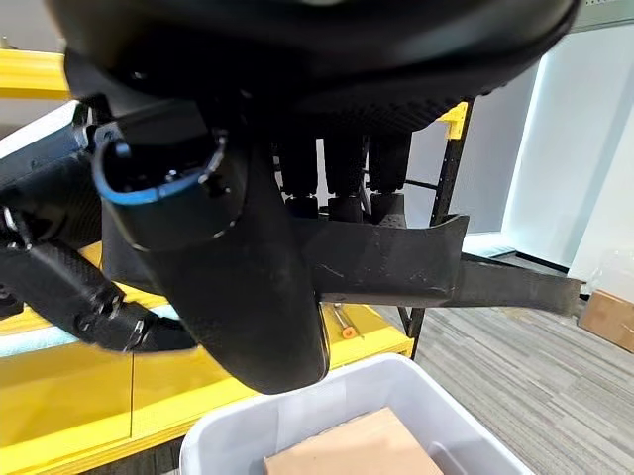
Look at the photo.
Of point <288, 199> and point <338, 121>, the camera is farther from point <288, 199>.
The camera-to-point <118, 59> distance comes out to 0.046 m.
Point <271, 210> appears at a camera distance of 0.061 m.
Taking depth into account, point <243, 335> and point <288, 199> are 0.071 m apart.
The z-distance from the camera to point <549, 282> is 0.123 m.
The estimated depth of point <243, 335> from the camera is 0.065 m.
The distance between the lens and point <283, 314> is 0.065 m.
